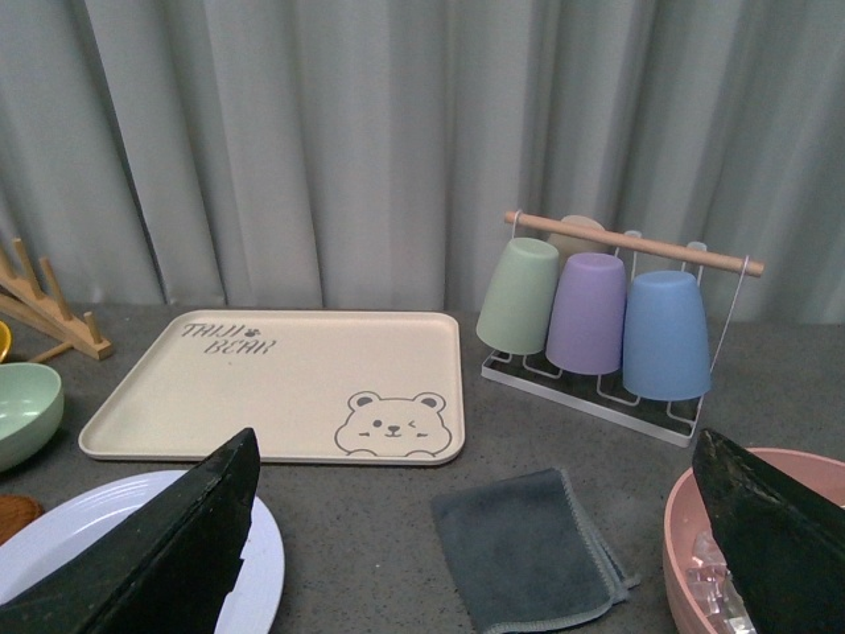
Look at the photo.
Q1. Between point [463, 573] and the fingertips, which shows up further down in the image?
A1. Point [463, 573].

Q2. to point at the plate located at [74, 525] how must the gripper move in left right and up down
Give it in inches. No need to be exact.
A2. Left 11 inches, down 11 inches.

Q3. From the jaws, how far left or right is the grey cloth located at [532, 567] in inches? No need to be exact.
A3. Right 3 inches.

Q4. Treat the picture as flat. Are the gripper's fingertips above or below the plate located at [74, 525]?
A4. Above.

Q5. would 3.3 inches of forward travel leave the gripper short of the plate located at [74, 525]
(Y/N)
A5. Y.

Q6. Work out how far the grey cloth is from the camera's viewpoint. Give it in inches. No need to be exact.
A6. Approx. 15 inches.

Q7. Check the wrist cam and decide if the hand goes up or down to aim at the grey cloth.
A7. Down.

